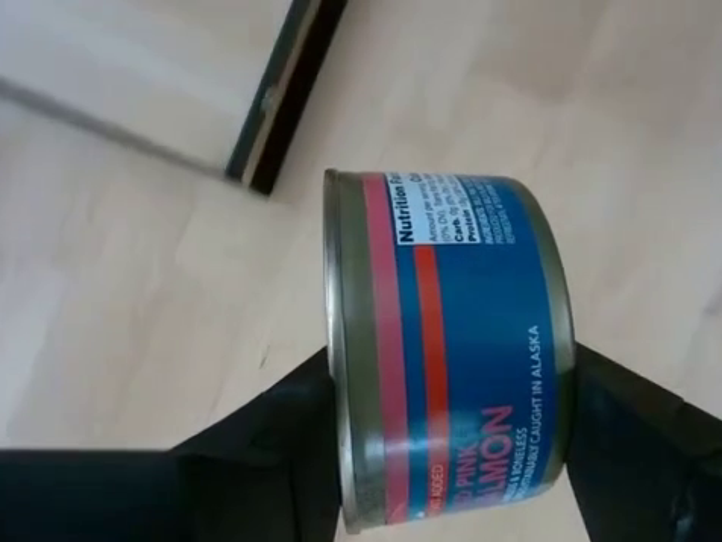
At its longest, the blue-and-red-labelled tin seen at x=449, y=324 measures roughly 66 millimeters.
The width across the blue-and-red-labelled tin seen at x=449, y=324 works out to 43 millimeters.
